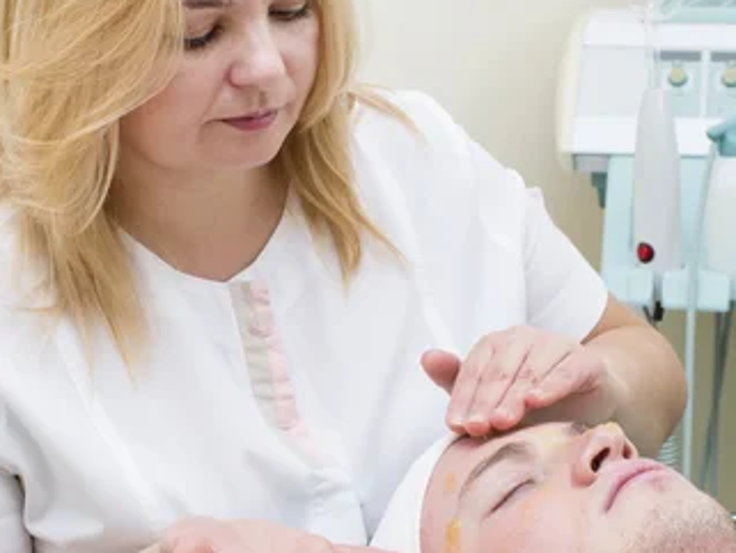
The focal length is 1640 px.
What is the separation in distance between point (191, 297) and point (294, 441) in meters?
0.17

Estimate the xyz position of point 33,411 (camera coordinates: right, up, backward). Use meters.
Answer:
(-0.29, -0.12, -1.41)

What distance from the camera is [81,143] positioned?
1396 mm

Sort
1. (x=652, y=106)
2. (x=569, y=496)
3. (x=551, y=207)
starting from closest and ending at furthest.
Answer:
(x=569, y=496) < (x=652, y=106) < (x=551, y=207)

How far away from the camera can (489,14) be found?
2.60 metres

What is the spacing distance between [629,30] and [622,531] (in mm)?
1160

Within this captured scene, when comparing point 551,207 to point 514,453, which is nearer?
point 514,453

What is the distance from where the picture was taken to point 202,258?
61.3 inches

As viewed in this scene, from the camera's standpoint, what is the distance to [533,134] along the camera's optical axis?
2642 mm

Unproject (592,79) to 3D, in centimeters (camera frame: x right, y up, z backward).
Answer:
(31, 27, -226)

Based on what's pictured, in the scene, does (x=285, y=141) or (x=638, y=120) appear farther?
(x=638, y=120)

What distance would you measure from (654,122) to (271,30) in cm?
74

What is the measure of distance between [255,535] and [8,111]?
457 millimetres

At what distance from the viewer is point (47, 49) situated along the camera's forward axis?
54.6 inches

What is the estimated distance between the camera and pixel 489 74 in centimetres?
262

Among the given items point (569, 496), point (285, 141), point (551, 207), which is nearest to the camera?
point (569, 496)

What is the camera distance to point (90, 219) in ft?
4.71

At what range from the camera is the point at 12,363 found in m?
1.43

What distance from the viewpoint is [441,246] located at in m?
1.68

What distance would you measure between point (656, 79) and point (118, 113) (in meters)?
1.07

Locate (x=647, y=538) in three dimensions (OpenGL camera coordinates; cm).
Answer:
(23, -21, -134)

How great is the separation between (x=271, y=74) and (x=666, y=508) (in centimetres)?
49

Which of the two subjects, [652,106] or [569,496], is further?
[652,106]
